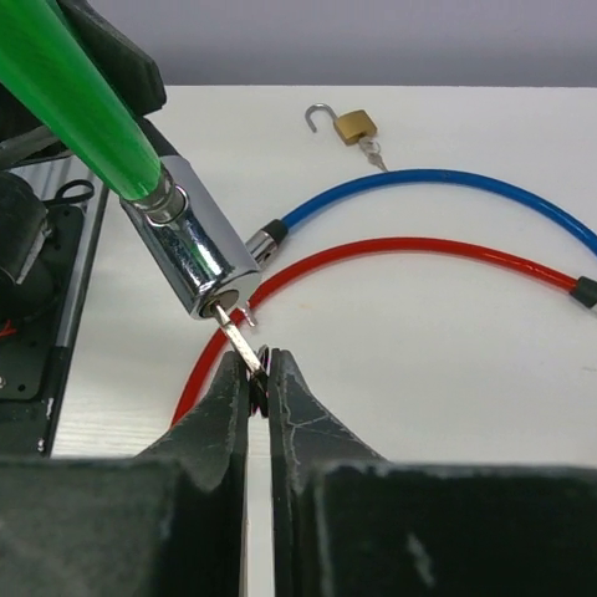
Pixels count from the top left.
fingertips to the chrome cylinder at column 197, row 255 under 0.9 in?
no
